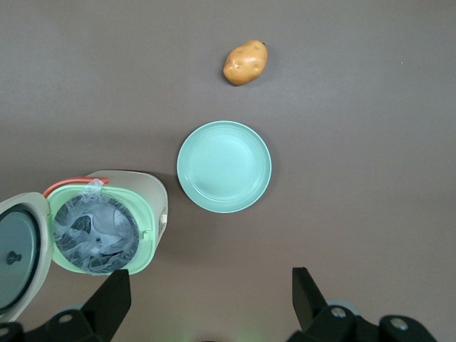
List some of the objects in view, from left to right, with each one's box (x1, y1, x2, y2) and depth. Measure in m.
- clear plastic bag: [53, 180, 139, 274]; 0.469 m
- turquoise plate: [177, 121, 271, 213]; 0.601 m
- potato: [223, 40, 267, 86]; 0.511 m

